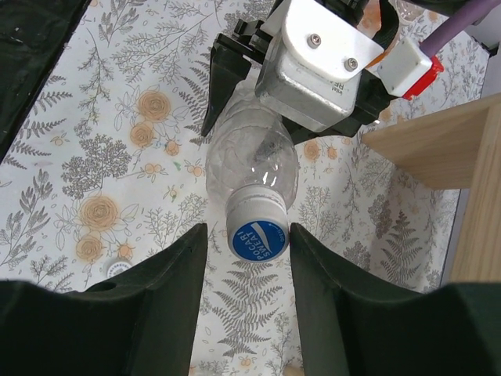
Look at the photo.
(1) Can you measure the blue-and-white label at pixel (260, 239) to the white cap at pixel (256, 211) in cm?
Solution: 1.4
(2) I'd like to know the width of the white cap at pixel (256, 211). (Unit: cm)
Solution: 3.0
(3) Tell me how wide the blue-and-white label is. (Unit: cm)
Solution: 2.5
